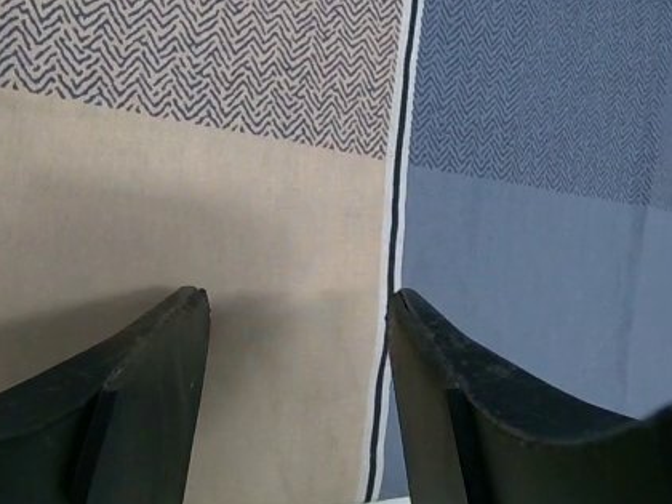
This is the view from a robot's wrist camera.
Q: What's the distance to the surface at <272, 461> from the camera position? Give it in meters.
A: About 0.175 meters.
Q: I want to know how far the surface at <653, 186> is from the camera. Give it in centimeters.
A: About 26.3 centimeters.
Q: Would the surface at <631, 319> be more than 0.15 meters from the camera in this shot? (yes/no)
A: Yes.
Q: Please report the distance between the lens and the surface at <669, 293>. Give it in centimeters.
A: About 27.6 centimeters.
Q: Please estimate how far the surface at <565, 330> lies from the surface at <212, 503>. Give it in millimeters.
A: About 145 millimeters.
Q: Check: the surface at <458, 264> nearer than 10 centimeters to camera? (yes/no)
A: No.
